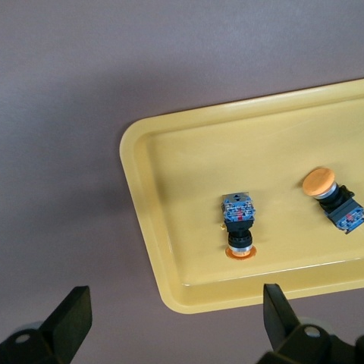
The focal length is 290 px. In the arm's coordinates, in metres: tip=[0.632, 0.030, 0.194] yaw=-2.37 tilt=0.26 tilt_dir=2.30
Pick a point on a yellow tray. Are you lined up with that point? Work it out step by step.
Yellow tray: at (142, 196)
Going straight down, the gripper lands at: (186, 173)
Offset right in the picture: about -0.050 m
Offset up in the picture: about -0.020 m
Picture right, in the arm's axes = (cos(yaw), sin(yaw)) = (cos(-2.37), sin(-2.37)) = (-0.717, -0.697)
Picture up, in the arm's axes = (-sin(yaw), cos(yaw)) = (0.697, -0.717)
Move = offset right * picture right + offset up * picture up = -0.050 * (-0.717, -0.697) + (-0.020) * (0.697, -0.717) = (0.022, 0.049) m
New position = tip + move = (0.632, 0.030) + (0.022, 0.049) = (0.654, 0.079) m
Distance to move = sqrt(0.022^2 + 0.049^2) = 0.054 m
Lined up (within 0.02 m)? 0.054 >= 0.02, so no
